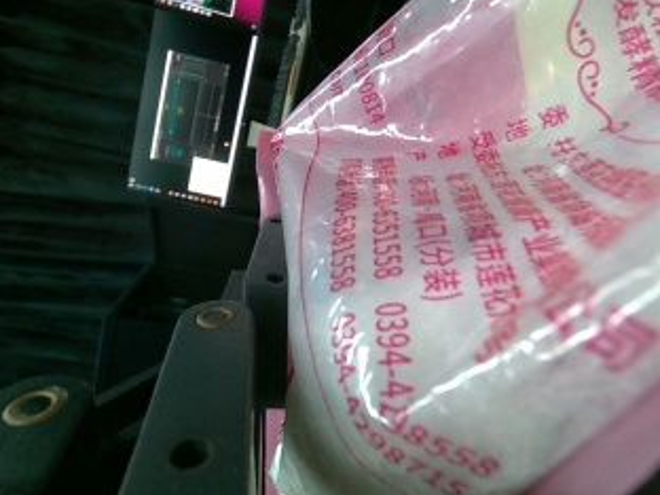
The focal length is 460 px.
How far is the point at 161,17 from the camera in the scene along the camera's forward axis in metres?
1.428

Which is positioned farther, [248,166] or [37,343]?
[37,343]

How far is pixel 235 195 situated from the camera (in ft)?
5.192

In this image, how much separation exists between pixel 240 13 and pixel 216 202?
24.09 inches

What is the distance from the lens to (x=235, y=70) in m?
1.487

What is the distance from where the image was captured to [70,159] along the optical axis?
1701 millimetres

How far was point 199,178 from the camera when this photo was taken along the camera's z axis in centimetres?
156.4

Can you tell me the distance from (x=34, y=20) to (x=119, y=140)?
47.4 centimetres

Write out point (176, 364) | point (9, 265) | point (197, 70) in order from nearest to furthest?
1. point (176, 364)
2. point (197, 70)
3. point (9, 265)

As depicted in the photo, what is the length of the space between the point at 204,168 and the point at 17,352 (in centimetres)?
114.6

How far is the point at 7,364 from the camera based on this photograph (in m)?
1.872

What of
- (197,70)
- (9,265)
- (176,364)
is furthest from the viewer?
(9,265)

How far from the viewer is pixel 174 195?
1576 mm

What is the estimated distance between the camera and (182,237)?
5.648 ft

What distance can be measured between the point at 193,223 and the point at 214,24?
68.7 cm

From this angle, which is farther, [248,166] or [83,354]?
[83,354]

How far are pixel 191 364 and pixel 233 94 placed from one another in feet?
5.109

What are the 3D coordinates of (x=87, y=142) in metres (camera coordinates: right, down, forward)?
(-0.901, -0.390, 1.691)

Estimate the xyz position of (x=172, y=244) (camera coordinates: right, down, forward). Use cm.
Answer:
(-59.5, -1.2, 172.7)

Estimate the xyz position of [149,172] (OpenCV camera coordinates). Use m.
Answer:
(-0.611, -0.254, 1.543)

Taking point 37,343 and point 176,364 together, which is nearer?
point 176,364

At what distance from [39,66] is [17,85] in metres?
0.105

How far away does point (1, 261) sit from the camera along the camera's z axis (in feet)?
5.812
